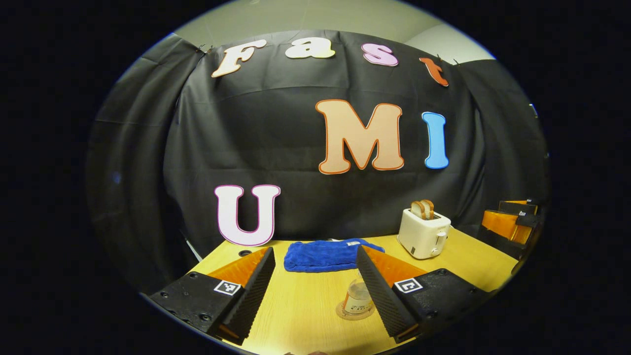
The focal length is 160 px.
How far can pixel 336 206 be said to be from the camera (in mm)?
599

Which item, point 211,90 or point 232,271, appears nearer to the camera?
point 232,271

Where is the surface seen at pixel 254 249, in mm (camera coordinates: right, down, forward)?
(-243, 315, 533)

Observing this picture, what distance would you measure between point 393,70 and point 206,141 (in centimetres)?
91.7

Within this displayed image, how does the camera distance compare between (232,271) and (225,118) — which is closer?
(232,271)

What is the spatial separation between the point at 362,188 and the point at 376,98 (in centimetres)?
41.4

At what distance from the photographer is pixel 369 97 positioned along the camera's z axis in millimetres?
522

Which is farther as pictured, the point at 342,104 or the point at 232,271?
the point at 342,104

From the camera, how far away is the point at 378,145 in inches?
21.19

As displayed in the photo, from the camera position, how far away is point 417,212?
453 millimetres

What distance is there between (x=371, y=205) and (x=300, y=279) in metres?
0.407

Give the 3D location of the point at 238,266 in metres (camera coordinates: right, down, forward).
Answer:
(-0.060, 0.076, 0.093)

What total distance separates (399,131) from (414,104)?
0.195 m

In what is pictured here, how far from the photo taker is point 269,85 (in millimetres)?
500

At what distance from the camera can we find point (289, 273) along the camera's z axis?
1.313ft

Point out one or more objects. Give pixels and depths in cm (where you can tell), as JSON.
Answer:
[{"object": "desk", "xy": [305, 305]}, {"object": "black cloth wall", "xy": [276, 137], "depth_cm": 54.3}]

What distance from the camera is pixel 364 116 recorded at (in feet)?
1.739

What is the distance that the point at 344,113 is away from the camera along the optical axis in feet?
1.707
